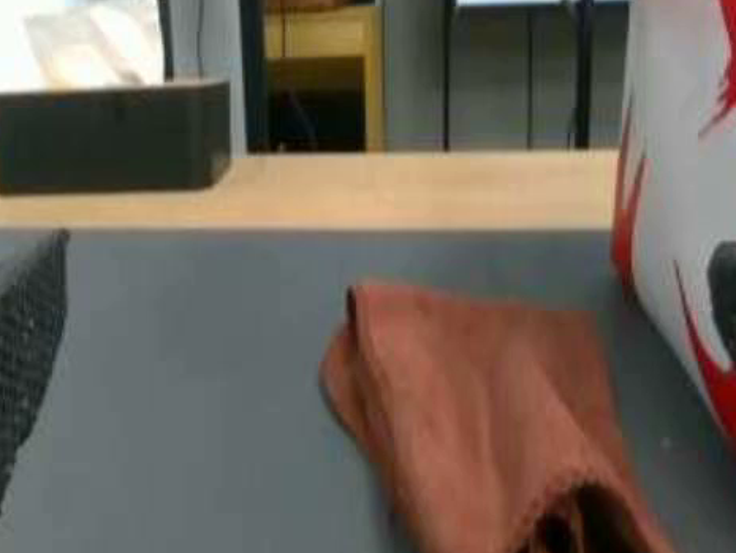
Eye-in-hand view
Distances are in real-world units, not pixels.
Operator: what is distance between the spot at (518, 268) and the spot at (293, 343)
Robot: Roughly 17.3 centimetres in a straight line.
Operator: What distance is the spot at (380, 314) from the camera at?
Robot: Close to 38.0 centimetres.
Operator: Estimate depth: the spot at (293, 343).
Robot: Depth: 45.2 centimetres.
